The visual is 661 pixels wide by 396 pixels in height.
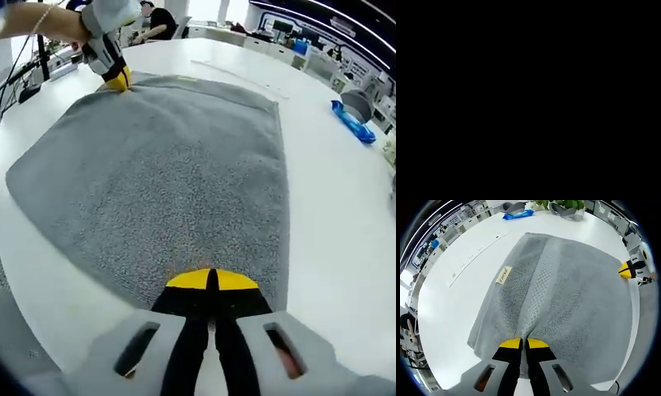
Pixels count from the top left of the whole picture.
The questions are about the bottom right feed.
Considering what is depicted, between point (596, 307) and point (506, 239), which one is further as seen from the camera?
point (506, 239)

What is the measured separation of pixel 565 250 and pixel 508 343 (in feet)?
0.714

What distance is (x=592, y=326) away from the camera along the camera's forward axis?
0.352 feet

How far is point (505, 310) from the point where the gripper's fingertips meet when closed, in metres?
0.047

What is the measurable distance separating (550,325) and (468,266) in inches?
10.19

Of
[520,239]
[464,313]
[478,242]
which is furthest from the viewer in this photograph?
[478,242]

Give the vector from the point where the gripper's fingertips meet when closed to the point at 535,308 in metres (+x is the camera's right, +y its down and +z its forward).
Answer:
(0.014, -0.037, 0.001)

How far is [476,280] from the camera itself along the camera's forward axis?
0.570 feet

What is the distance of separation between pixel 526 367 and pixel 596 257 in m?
0.289

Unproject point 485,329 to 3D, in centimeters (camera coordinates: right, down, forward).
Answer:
(-7.0, 4.9, 12.4)

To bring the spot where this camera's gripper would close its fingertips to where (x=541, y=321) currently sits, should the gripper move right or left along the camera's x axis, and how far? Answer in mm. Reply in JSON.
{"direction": "right", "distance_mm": 21}

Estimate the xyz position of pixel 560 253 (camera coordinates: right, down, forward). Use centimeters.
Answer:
(7.3, -10.2, 16.4)

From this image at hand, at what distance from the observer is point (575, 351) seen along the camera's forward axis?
0.098 meters

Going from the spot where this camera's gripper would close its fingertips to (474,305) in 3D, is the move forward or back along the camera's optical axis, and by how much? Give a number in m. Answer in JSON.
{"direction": "forward", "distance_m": 0.027}

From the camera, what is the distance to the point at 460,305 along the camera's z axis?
15.6cm

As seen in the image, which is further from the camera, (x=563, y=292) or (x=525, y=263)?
(x=525, y=263)

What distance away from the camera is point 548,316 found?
0.400ft

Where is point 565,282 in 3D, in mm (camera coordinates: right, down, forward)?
(64, -30, 139)

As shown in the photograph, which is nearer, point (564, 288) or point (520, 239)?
point (564, 288)

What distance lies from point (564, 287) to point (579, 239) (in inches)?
8.78

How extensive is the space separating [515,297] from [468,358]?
0.529ft

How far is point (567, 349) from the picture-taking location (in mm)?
101

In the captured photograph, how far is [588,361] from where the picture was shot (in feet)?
0.282

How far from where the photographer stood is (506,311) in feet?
0.425

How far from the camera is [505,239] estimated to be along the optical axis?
0.225 m

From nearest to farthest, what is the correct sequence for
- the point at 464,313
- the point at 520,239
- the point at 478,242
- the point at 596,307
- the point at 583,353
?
the point at 583,353 → the point at 596,307 → the point at 464,313 → the point at 520,239 → the point at 478,242

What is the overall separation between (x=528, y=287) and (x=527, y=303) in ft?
0.090
